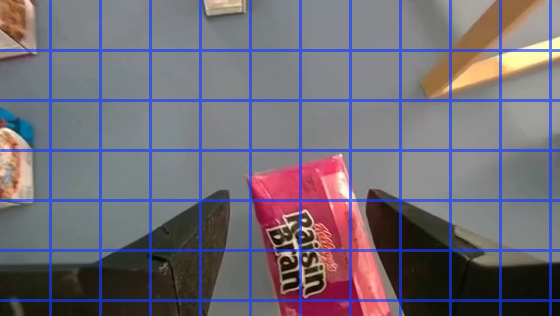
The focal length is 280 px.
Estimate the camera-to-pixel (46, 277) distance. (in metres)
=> The depth is 0.033 m.
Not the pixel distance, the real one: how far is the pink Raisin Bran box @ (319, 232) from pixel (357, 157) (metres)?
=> Straight line: 0.148 m.
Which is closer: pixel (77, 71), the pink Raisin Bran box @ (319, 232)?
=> The pink Raisin Bran box @ (319, 232) is closest.
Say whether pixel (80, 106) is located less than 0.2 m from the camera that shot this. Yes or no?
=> No.
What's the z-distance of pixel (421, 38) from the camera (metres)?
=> Maybe 0.285 m.
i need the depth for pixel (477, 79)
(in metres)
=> Looks like 0.261 m.
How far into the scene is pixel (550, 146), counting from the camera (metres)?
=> It's 0.247 m away.
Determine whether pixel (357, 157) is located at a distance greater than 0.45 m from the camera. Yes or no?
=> No.
